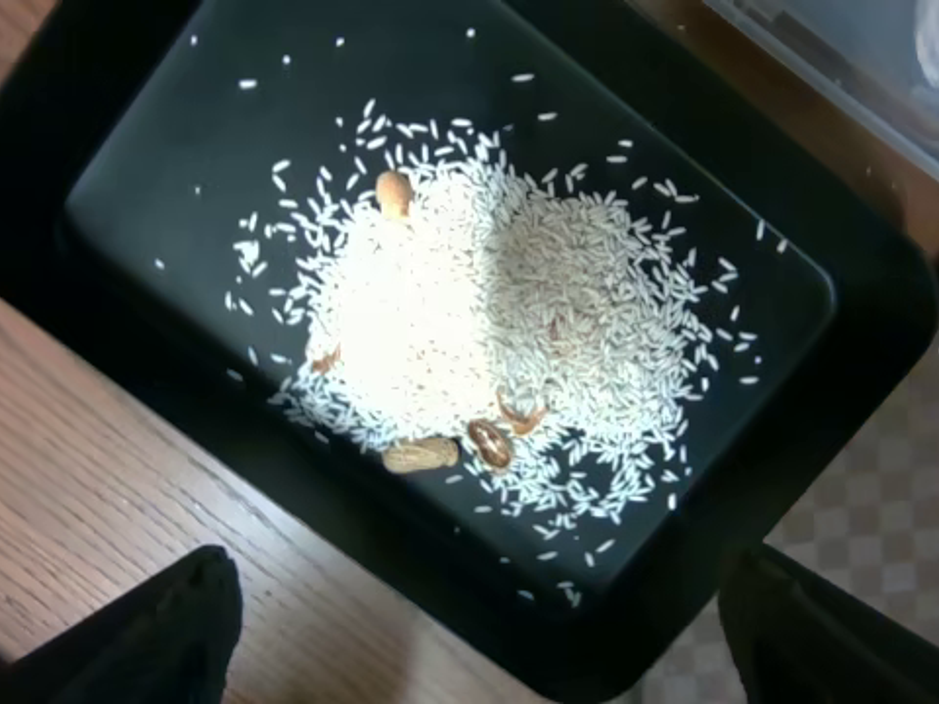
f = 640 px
**Figure out whether the black tray at (85, 147) lies left or right of the hand.**
left

**What's the approach distance from the fingertips to the black tray at (85, 147) (mm)? Digits only.**
160

